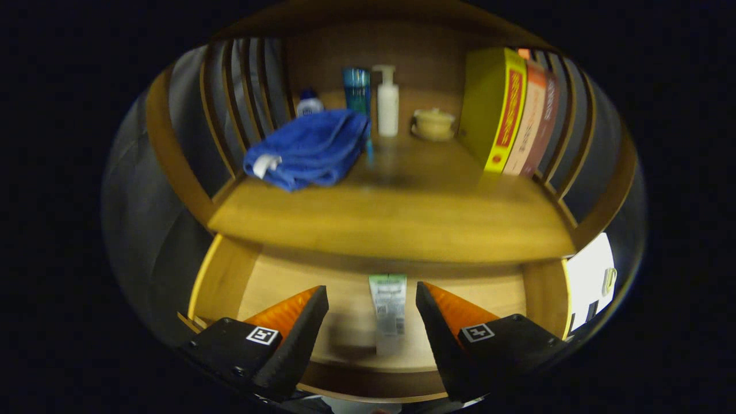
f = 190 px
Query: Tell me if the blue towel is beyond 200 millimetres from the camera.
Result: yes
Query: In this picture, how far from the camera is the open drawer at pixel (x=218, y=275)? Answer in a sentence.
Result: That's 201 millimetres.
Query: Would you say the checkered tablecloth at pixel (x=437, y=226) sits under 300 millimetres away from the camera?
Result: I can't see the checkered tablecloth here.
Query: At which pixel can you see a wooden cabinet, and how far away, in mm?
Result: (x=397, y=221), 216 millimetres
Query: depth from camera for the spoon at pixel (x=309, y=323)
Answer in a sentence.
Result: I can't tell, because I don't see any spoon.
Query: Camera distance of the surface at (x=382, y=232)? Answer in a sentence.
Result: I'd say 207 millimetres.
